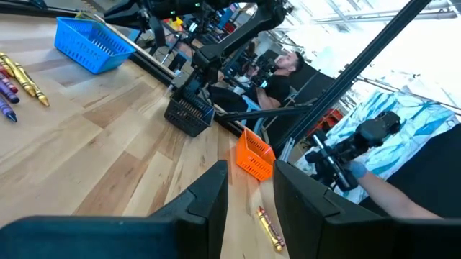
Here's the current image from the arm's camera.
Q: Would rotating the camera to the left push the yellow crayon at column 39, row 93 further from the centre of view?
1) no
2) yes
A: 1
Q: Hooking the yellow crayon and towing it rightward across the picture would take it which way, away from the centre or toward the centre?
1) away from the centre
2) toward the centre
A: 2
